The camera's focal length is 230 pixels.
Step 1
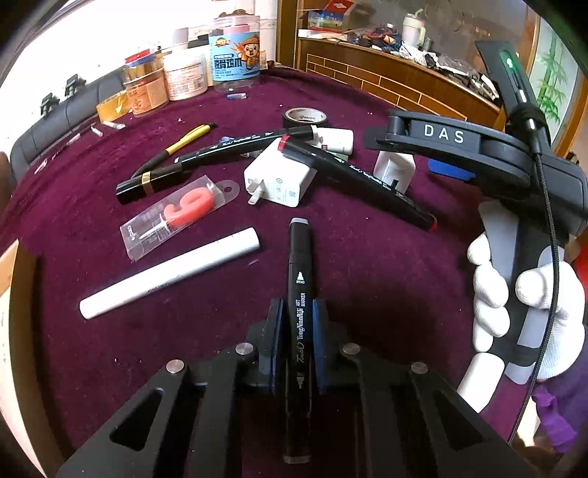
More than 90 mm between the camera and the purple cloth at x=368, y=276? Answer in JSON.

{"answer": true}

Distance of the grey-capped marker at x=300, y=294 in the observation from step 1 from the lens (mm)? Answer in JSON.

{"answer_mm": 116}

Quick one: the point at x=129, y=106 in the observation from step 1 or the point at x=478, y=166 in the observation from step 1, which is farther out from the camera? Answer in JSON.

{"answer": "point at x=129, y=106 in the observation from step 1"}

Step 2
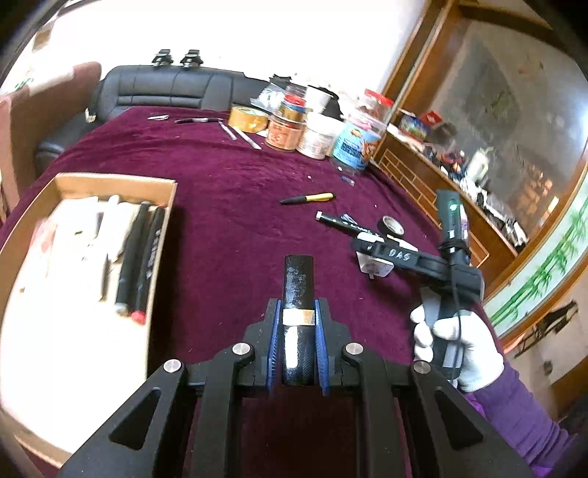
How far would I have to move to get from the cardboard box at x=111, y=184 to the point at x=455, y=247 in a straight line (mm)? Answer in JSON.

{"answer_mm": 386}

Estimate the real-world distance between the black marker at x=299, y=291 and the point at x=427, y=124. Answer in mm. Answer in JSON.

{"answer_mm": 1444}

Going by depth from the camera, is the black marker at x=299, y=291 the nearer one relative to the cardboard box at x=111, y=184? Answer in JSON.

{"answer": true}

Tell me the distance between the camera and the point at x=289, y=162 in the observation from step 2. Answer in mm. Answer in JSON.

{"answer_mm": 462}

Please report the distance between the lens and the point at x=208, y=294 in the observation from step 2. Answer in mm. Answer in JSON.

{"answer_mm": 192}

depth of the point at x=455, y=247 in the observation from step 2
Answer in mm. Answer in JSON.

{"answer_mm": 178}

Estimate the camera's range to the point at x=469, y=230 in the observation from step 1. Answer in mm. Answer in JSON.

{"answer_mm": 174}

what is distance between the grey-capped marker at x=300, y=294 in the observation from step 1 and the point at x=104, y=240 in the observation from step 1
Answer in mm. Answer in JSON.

{"answer_mm": 171}

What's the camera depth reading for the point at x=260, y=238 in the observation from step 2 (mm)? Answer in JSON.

{"answer_mm": 269}

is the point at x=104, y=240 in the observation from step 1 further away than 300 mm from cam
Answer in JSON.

{"answer": false}

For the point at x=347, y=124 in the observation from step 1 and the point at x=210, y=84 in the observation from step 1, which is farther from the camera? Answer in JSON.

{"answer": "point at x=210, y=84 in the observation from step 1"}

